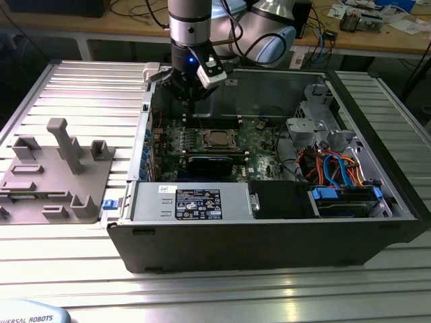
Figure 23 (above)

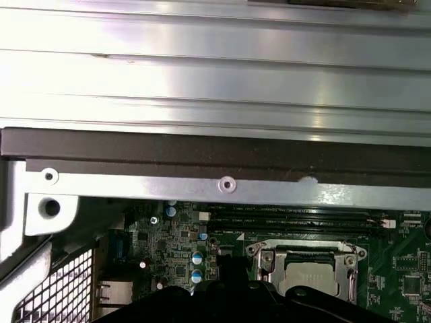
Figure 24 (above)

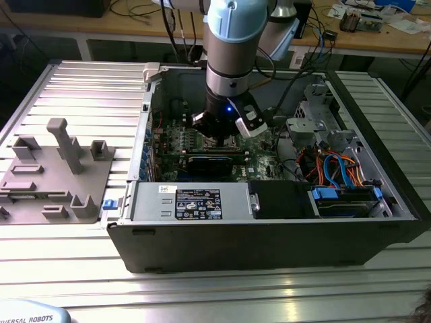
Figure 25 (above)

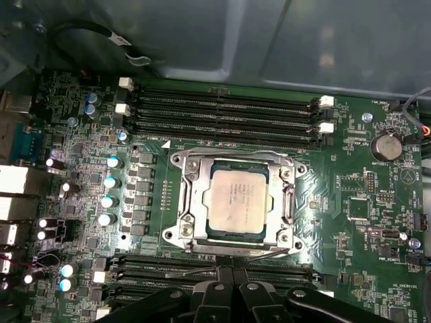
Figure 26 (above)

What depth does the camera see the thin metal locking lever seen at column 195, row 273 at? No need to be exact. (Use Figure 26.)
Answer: It's roughly 7 inches from the lens.
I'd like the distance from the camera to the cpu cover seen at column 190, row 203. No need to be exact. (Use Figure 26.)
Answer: About 7 inches from the camera.
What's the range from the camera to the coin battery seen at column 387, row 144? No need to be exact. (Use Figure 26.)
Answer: Its depth is about 8 inches.
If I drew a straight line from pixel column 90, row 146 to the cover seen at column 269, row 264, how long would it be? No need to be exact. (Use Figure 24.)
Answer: I get 7 inches.
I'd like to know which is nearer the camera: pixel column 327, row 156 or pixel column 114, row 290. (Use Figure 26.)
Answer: Pixel column 114, row 290 is nearer the lens.
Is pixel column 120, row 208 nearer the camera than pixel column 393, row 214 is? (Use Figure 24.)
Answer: yep
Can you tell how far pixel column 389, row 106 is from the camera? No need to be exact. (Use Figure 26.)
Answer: Roughly 8 inches from the viewpoint.
